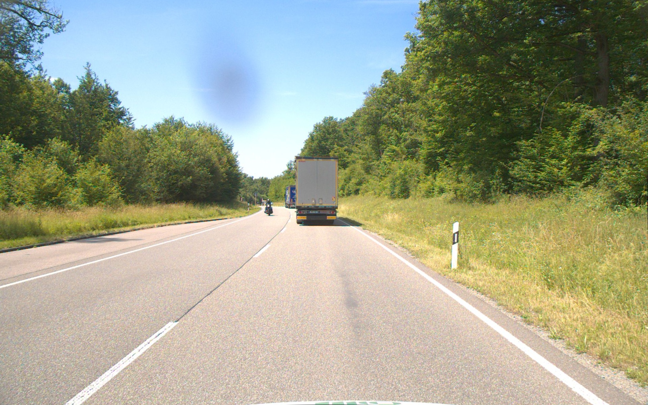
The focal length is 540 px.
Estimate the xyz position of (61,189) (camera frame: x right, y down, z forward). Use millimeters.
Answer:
(-16892, -574, 34396)

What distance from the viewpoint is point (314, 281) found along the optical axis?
10.3 metres

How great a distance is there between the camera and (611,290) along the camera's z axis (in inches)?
342

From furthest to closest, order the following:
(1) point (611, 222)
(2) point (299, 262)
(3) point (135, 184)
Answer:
(3) point (135, 184) → (1) point (611, 222) → (2) point (299, 262)

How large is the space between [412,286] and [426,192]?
36.8 meters

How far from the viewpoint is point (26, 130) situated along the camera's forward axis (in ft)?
180

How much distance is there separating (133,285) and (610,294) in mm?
8063

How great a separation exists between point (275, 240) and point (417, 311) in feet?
44.6

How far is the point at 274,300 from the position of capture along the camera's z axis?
840cm

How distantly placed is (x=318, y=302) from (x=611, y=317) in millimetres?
4250

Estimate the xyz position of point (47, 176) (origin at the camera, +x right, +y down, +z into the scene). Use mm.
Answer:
(-16462, -1257, 31874)

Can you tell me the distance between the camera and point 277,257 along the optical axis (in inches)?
577

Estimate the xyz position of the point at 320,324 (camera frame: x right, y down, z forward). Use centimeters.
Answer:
(-11, 149, 677)

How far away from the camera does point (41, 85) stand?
61.4m

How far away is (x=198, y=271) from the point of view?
11726mm

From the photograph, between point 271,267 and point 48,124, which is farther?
point 48,124

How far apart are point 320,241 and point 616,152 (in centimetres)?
1034

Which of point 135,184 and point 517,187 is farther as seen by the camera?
point 135,184

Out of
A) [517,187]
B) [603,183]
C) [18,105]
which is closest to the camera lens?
[603,183]

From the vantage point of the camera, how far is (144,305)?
7.88m

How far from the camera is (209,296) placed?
8816mm

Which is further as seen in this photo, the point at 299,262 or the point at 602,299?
the point at 299,262

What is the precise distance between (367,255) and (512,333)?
908 cm
